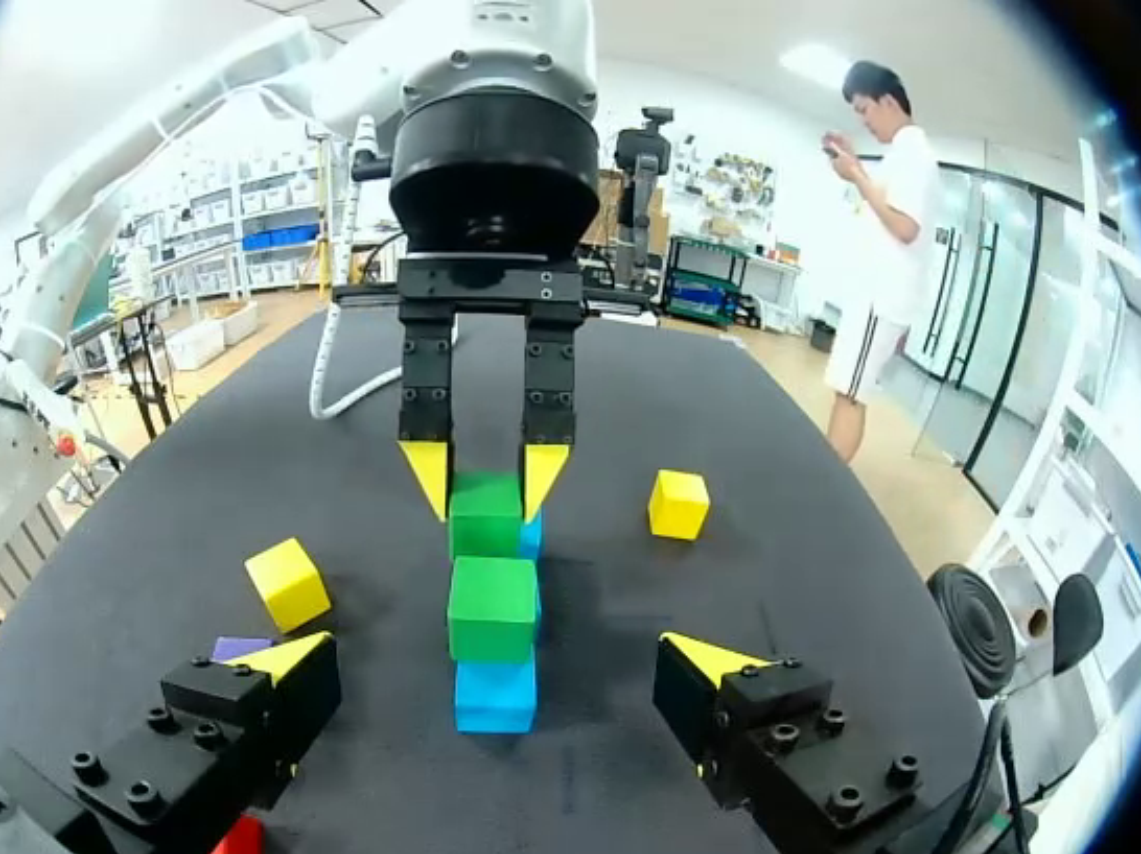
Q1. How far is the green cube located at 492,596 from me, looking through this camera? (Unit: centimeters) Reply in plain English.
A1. About 15.1 cm from the camera.

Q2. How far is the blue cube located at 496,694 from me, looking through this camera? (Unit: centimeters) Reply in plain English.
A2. About 15.1 cm from the camera.

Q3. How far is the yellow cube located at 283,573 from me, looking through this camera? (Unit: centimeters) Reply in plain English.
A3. About 18.5 cm from the camera.

